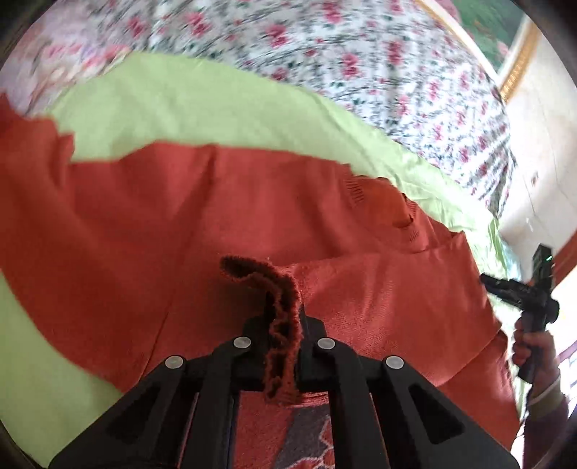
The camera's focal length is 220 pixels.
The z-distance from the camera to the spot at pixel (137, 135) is 0.189 meters.
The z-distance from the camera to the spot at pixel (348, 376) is 0.060 meters.
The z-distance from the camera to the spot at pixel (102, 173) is 0.136 meters.
